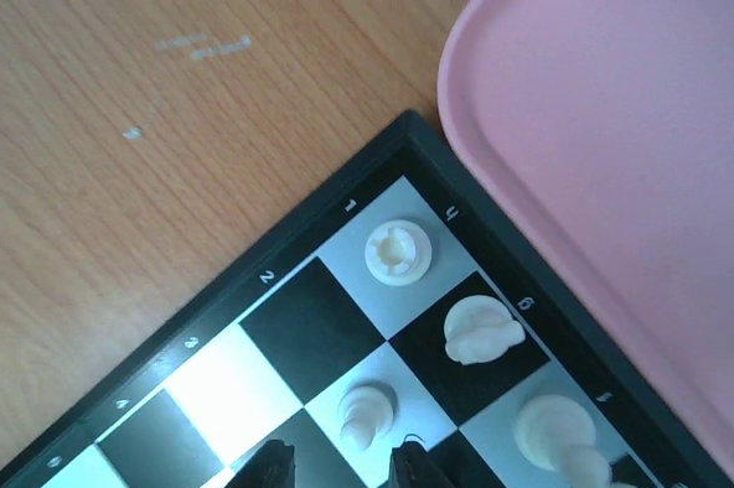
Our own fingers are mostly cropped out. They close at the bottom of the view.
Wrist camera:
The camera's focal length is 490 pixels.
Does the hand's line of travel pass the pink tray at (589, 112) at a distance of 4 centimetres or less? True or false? False
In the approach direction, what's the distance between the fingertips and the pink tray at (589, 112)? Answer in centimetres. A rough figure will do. I'd say 8 centimetres.
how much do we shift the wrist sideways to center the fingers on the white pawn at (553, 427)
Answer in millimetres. 52 millimetres to the right, more or less.
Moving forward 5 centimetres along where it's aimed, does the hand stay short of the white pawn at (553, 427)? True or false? False
